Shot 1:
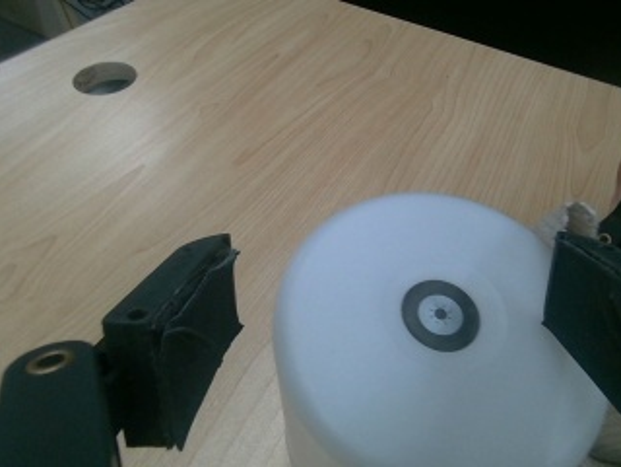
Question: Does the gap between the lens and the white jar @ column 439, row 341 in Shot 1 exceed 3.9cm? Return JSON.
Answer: {"result": true}

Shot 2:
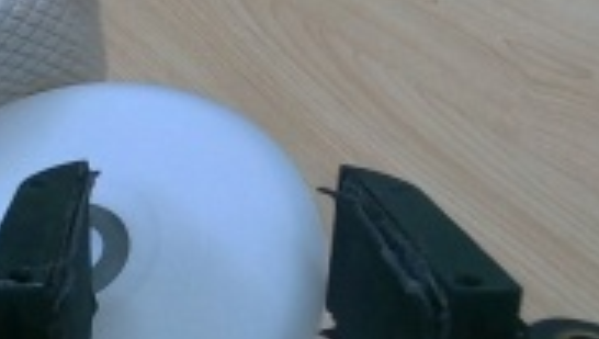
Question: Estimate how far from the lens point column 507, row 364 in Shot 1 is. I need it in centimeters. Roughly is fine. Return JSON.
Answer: {"result_cm": 9}

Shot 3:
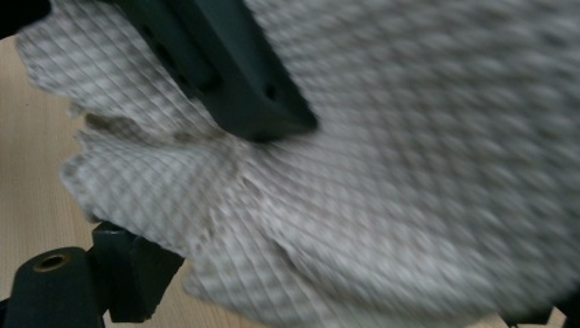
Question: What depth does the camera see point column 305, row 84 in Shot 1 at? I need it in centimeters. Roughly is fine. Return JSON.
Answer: {"result_cm": 37}

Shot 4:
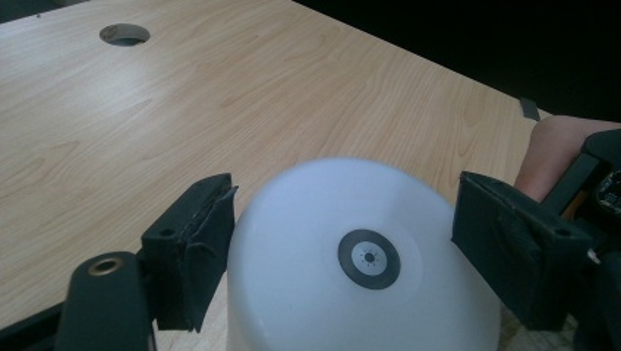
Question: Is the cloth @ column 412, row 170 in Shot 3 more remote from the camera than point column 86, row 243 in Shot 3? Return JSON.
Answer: {"result": false}

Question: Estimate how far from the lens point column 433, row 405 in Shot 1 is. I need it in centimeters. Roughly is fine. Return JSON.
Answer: {"result_cm": 9}

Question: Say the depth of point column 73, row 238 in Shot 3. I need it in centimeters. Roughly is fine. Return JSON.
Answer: {"result_cm": 19}

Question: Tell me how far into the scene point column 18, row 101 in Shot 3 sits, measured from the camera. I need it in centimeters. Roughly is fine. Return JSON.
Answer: {"result_cm": 28}

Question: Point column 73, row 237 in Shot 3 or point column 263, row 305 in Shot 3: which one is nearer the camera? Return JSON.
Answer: {"result": "point column 263, row 305 in Shot 3"}

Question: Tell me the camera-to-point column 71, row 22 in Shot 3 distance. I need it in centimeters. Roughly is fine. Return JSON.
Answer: {"result_cm": 6}

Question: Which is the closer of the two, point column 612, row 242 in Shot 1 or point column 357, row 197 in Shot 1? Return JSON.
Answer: {"result": "point column 612, row 242 in Shot 1"}

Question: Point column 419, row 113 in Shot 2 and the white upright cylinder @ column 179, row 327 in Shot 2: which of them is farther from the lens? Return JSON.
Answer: {"result": "point column 419, row 113 in Shot 2"}

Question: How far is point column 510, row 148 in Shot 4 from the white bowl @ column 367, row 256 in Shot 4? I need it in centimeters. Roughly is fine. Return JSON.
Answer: {"result_cm": 35}

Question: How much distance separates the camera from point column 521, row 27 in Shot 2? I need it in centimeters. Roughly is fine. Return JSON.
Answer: {"result_cm": 33}

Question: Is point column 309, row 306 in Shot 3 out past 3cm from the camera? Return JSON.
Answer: {"result": true}

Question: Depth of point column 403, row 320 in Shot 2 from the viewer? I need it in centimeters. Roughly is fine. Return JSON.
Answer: {"result_cm": 8}

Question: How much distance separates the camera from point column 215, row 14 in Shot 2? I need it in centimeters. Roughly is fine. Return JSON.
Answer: {"result_cm": 35}

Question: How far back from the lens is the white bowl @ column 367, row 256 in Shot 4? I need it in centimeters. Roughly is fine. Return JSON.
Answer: {"result_cm": 8}

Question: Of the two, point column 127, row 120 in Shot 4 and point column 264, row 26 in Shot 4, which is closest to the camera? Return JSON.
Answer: {"result": "point column 127, row 120 in Shot 4"}

